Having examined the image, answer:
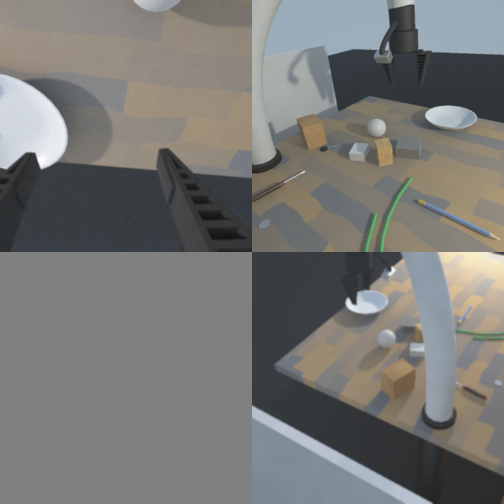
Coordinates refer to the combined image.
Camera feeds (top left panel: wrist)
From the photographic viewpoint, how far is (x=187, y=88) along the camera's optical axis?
245 millimetres

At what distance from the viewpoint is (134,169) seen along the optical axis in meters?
1.227

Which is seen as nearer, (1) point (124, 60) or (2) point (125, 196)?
(1) point (124, 60)

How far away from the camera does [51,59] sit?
0.706ft

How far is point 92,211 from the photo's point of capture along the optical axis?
149.1 cm

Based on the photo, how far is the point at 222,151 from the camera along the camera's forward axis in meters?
0.311

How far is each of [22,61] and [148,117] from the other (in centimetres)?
17.7

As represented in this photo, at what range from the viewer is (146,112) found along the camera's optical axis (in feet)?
0.863

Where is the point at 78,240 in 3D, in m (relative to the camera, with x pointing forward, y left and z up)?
(1.764, 0.458, -1.101)

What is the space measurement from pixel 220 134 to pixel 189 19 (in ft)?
0.563

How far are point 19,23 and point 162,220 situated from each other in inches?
67.48

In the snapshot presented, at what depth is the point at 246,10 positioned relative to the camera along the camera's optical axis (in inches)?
7.86

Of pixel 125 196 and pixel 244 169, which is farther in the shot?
pixel 125 196

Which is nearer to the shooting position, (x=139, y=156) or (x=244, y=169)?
(x=139, y=156)

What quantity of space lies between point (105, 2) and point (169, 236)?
1.987m

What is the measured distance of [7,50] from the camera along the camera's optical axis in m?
0.206

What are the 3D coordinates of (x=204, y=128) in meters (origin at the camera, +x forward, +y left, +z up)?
(0.283, -0.114, -0.003)
